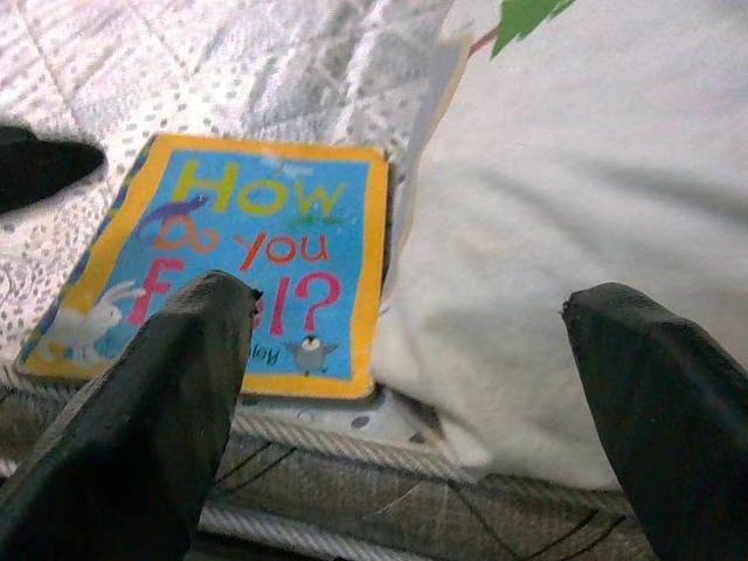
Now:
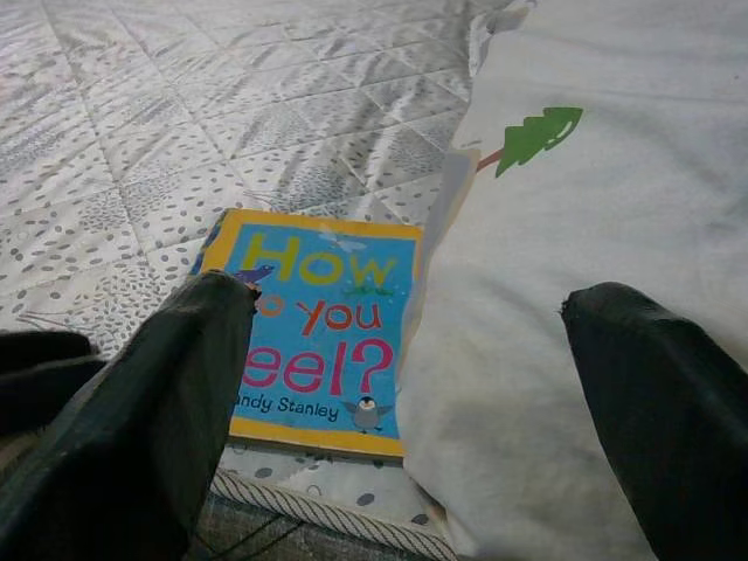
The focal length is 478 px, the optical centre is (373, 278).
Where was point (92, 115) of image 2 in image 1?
[33, 28]
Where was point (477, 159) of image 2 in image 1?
[469, 44]
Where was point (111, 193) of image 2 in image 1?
[62, 115]
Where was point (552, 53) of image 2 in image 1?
out of view
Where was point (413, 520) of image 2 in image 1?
[411, 439]
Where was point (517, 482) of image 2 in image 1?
[523, 392]
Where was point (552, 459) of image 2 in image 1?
[562, 366]
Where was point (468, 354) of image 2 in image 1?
[465, 258]
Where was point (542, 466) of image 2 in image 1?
[551, 374]
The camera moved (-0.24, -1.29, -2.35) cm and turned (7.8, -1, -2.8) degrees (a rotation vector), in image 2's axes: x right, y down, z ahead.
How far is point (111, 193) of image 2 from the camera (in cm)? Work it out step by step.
Same point in image 1: (62, 115)
Lens distortion: small
With the camera's turn undone = (62, 115) rotated by (-7.8, 1, 2.8) degrees = (91, 172)
Disparity in y = 172 - 193 = -21 px
Pixels from centre = 172 - 278 = -106 px
Depth = (focal length · move down - pixels from centre · move ahead) / disparity = (478 · (-1.29) - (-106) · (-2.35)) / (-21) = (-616.62 - 249.1) / (-21) = -865.72 / (-21) = 41.2 cm
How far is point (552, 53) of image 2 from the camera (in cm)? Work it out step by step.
Same point in image 1: out of view, so can't triangulate
Estimated depth ≈ 27.4 cm
